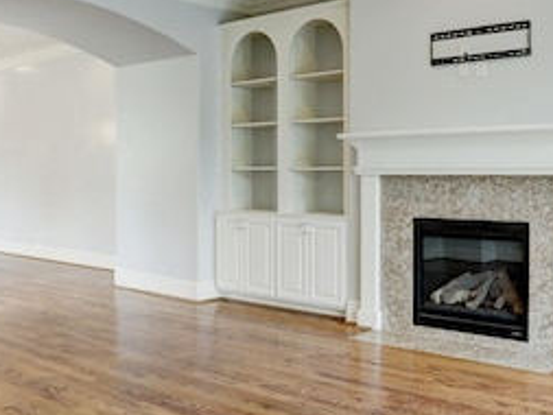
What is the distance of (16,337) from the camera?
528 cm

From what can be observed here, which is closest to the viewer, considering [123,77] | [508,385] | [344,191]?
[508,385]

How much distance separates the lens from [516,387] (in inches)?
157

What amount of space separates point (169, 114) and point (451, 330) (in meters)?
3.57

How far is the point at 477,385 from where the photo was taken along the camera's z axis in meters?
4.02

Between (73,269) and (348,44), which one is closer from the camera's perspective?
(348,44)

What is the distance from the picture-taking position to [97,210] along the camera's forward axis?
9.26m

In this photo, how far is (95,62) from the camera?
9.29 metres

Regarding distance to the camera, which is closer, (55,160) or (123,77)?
(123,77)

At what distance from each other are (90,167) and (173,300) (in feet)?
10.8

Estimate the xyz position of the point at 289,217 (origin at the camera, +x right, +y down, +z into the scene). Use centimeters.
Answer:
(12, 9, 627)

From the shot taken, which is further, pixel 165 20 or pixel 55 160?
pixel 55 160

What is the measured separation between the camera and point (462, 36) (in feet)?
16.3

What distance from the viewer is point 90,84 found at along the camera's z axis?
30.7 feet

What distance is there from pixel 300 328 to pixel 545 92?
2597 millimetres

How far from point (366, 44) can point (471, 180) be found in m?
1.42

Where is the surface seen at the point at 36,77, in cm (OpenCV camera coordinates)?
(-363, -197, 1031)

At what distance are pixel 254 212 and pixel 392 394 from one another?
9.86ft

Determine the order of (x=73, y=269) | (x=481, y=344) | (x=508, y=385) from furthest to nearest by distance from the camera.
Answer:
(x=73, y=269) > (x=481, y=344) > (x=508, y=385)

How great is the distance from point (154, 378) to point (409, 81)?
9.53 ft

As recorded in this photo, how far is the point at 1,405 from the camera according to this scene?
3.72 m

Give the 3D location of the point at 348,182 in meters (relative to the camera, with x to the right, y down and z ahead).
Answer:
(0.62, -0.22, 5.86)

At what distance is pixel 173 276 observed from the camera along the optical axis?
7062 millimetres
